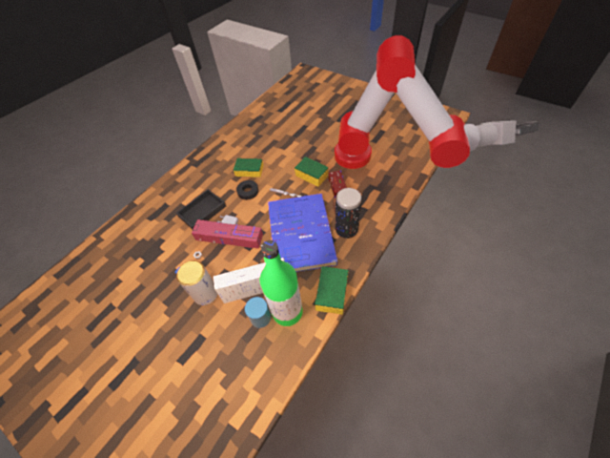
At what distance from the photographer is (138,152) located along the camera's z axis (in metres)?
2.361

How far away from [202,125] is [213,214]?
1733mm

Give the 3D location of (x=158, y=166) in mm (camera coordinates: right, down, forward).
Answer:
(-1004, -428, 2260)

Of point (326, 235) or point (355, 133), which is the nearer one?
point (326, 235)

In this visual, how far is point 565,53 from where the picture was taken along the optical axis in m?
2.136

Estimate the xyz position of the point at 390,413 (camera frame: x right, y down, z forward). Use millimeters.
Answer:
(343, 741, 1324)

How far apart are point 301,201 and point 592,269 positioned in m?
1.586

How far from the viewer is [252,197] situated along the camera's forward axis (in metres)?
1.040

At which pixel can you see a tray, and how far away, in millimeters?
(201, 208), 1033 millimeters

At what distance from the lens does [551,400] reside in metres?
1.316

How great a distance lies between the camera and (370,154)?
1.084m

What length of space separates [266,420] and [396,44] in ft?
3.029

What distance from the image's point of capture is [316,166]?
41.64 inches

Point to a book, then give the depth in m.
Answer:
[302, 232], 0.934 m

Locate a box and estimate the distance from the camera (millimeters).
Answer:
(336,182), 1018 millimeters

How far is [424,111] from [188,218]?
2.420 feet

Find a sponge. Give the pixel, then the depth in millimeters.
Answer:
(248, 167), 1087 millimeters

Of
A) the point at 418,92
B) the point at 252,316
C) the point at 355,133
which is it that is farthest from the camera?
the point at 355,133

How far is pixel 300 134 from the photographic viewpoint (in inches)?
47.90

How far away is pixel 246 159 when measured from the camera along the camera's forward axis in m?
1.109

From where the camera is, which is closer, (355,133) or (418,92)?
(418,92)
